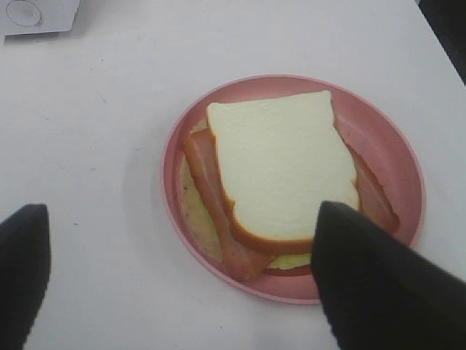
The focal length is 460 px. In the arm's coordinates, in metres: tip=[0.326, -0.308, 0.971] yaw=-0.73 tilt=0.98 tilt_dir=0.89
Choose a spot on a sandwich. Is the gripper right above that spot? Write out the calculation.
Sandwich: pixel (282, 167)
Going straight down, the gripper lands: below the picture
Gap right in the picture ≈ 0.069 m
Gap up in the picture ≈ 0.126 m
Picture right, in the arm's axes = (cos(yaw), sin(yaw)) = (cos(-0.73), sin(-0.73)) = (0.745, -0.667)
Picture up, in the arm's axes = (-sin(yaw), cos(yaw)) = (0.667, 0.745)
Move = gap right × picture right + gap up × picture up = 0.069 × (0.745, -0.667) + 0.126 × (0.667, 0.745) = (0.135, 0.048) m
Goal = tip + move = (0.326, -0.308) + (0.135, 0.048) = (0.461, -0.260) m
Length of the move = √(0.135² + 0.048²) = 0.143 m
Lined up (within 0.02 m)? 0.143 ≥ 0.02, so no
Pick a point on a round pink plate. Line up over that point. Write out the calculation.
Round pink plate: pixel (387, 145)
Going straight down, the gripper lands: below the picture
Gap right in the picture ≈ 0.167 m
Gap up in the picture ≈ 0.163 m
Picture right, in the arm's axes = (cos(yaw), sin(yaw)) = (cos(-0.73), sin(-0.73)) = (0.745, -0.667)
Picture up, in the arm's axes = (-sin(yaw), cos(yaw)) = (0.667, 0.745)
Move = gap right × picture right + gap up × picture up = 0.167 × (0.745, -0.667) + 0.163 × (0.667, 0.745) = (0.233, 0.010) m
Goal = tip + move = (0.326, -0.308) + (0.233, 0.010) = (0.559, -0.298) m
Length of the move = √(0.233² + 0.010²) = 0.233 m
Lined up before the move (within 0.02 m)? 0.233 ≥ 0.02, so no
